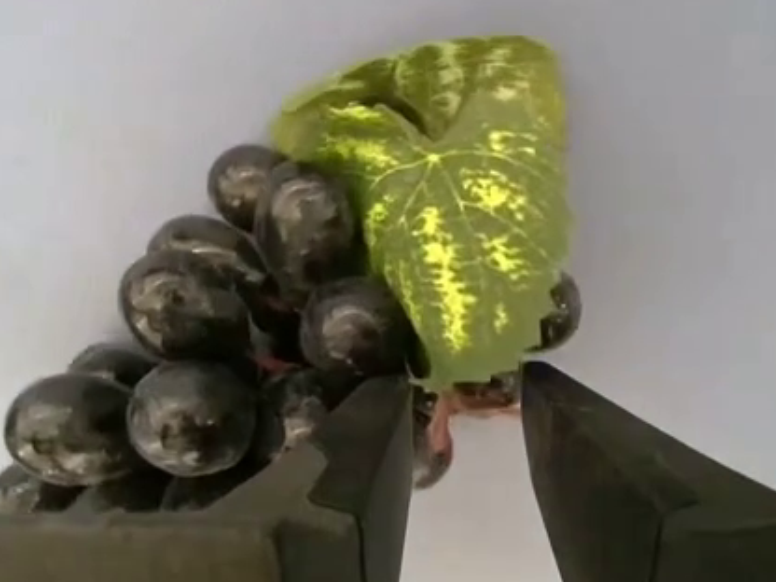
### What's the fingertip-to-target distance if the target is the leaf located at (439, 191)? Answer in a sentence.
From the end effector fingertips to the leaf located at (439, 191) it is 3.8 cm.

